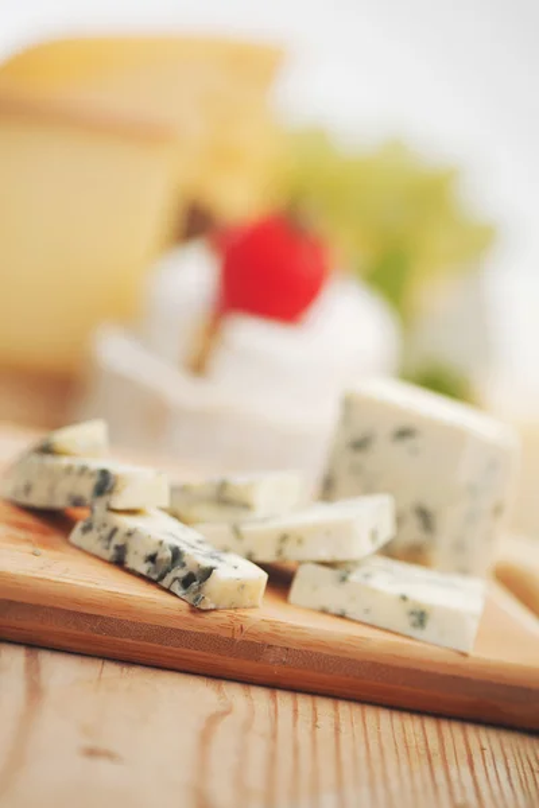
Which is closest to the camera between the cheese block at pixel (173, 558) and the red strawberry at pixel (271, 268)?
The cheese block, I think.
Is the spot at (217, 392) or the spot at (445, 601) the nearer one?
The spot at (445, 601) is the nearer one.
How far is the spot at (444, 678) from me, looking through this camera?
400 mm.
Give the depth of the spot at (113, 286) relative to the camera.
Approximately 680 mm.
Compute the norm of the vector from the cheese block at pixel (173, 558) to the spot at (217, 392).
Looks like 192 mm.
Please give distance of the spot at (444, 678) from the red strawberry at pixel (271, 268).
Roughly 232 mm.
